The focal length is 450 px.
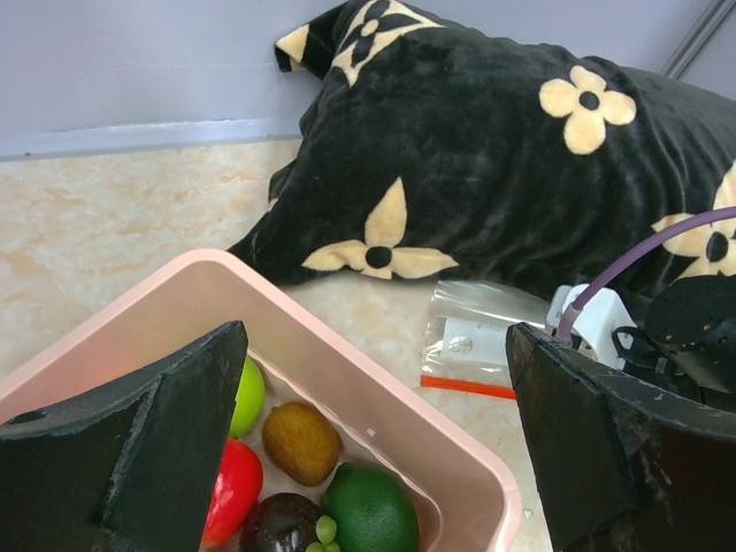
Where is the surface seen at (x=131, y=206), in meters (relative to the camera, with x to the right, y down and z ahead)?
(-0.285, -0.083, 0.525)

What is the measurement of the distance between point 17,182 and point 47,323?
206 mm

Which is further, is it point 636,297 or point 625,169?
point 636,297

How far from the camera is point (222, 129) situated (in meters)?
0.627

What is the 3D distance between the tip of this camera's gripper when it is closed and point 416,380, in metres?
0.328

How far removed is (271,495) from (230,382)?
0.271 m

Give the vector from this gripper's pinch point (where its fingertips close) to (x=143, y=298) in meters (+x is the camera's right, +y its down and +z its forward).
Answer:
(-0.158, -0.004, 0.154)

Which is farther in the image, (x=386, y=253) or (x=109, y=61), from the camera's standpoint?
(x=109, y=61)

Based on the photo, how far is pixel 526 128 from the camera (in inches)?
16.87

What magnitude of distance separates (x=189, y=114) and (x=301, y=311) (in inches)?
17.07

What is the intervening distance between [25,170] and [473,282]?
21.69 inches

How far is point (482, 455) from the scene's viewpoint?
11.03 inches

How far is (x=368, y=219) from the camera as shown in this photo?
0.446 m

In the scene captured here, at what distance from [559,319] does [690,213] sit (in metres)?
0.218

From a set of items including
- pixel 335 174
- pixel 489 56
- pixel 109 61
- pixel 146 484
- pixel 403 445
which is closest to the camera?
pixel 146 484

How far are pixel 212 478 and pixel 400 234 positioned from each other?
0.361m

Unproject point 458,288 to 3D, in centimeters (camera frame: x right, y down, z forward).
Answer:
(10.1, 1.3, 53.9)

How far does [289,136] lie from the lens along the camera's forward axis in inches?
25.43

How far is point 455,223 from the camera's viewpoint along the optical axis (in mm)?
453

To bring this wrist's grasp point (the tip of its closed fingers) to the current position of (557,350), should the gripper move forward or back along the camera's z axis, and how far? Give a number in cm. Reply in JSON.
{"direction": "back", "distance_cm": 3.3}

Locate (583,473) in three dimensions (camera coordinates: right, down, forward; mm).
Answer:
(45, 42, 95)

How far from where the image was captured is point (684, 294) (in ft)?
0.949

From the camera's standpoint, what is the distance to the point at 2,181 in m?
0.515

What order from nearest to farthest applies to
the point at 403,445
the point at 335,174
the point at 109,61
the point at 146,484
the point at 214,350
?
the point at 146,484, the point at 214,350, the point at 403,445, the point at 335,174, the point at 109,61

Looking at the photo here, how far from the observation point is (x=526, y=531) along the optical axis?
397 millimetres

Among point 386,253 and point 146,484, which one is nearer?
point 146,484

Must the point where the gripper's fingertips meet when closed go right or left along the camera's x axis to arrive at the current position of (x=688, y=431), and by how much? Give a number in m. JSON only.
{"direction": "right", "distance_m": 0.044}
